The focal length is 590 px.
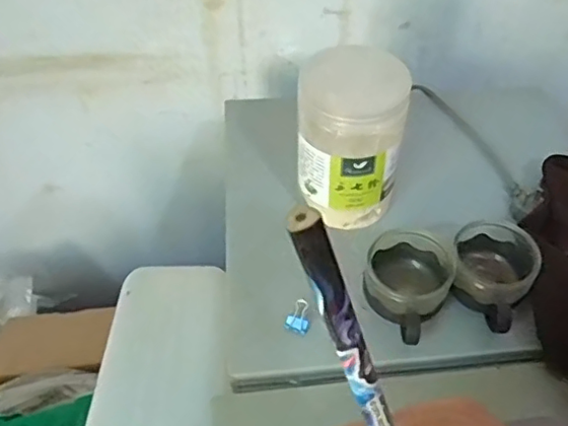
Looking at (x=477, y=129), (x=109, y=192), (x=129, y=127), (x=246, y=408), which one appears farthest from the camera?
(x=109, y=192)

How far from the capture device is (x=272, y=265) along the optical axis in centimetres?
56.9

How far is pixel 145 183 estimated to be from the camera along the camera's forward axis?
0.98 m

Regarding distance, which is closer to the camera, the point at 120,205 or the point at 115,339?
the point at 115,339

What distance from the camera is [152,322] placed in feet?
1.96

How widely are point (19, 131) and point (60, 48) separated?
174 millimetres

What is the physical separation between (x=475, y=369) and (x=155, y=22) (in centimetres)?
55.3

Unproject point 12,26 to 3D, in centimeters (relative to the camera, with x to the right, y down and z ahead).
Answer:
(-32.5, -22.3, 73.1)

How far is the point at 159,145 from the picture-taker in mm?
919

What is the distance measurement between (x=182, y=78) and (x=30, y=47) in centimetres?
18.8

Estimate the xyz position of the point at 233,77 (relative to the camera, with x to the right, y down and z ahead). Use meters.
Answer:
(-0.069, -0.186, 0.821)

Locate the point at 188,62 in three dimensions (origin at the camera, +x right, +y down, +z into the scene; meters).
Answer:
(-0.128, -0.201, 0.801)

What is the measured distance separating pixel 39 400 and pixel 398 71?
1.780ft

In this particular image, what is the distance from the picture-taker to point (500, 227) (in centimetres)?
53.4

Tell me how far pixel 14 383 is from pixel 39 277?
0.41 meters

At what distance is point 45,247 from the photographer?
1.07 m

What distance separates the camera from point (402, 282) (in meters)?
0.55

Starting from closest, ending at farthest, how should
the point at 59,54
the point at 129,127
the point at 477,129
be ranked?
1. the point at 477,129
2. the point at 59,54
3. the point at 129,127

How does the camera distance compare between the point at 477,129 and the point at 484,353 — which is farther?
the point at 477,129

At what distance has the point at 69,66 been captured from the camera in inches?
31.28

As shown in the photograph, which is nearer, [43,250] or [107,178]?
[107,178]

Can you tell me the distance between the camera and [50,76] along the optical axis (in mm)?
806

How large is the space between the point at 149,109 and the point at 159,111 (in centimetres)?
1.4
